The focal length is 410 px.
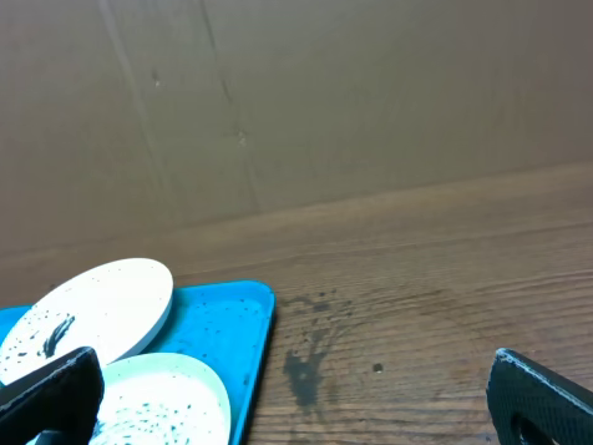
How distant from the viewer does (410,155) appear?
58.5 centimetres

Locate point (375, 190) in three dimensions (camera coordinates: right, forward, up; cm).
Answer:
(12.0, 61.3, 4.9)

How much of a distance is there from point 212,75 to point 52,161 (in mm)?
315

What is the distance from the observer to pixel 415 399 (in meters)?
0.289

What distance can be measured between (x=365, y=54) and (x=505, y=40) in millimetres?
174

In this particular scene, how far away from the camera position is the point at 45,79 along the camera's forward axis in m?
0.602

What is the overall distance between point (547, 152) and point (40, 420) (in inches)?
25.19

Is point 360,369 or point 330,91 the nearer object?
point 360,369

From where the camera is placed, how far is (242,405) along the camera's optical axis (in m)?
0.313

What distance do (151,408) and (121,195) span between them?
0.434 meters

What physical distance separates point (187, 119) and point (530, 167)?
500mm

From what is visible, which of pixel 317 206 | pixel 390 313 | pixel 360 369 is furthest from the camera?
pixel 317 206

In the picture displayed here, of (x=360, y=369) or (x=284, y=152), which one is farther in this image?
(x=284, y=152)

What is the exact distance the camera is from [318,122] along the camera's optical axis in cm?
58.2

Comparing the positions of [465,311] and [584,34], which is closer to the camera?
[465,311]

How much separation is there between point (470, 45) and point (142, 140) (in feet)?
1.591

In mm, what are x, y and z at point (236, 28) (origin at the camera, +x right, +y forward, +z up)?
(-81, 542, 262)

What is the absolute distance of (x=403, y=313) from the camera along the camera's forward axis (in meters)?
0.370

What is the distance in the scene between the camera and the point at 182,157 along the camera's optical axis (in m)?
0.630

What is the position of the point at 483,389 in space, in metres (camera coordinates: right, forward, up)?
(0.131, 0.282, -0.117)

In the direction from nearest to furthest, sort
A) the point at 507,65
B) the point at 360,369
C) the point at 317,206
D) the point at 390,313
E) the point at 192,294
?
1. the point at 360,369
2. the point at 390,313
3. the point at 192,294
4. the point at 507,65
5. the point at 317,206

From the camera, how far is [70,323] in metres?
0.451

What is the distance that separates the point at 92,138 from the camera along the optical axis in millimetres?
633
